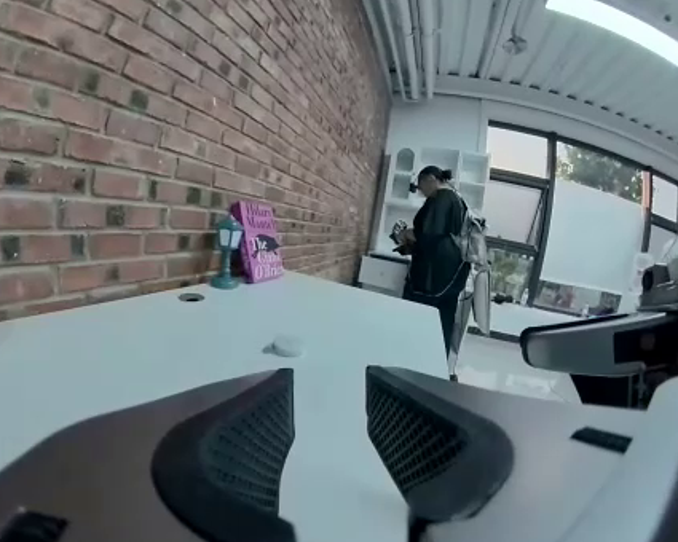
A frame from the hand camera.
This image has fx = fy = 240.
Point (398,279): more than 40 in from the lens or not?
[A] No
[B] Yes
B
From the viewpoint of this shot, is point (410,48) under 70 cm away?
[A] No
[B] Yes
A
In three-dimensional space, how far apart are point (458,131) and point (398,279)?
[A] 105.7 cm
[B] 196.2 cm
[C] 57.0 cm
B
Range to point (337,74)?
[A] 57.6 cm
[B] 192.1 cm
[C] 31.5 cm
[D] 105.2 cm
D
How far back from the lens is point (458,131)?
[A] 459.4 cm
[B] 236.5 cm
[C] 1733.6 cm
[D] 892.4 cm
B
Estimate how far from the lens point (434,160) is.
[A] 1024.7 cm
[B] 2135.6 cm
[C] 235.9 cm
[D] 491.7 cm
C
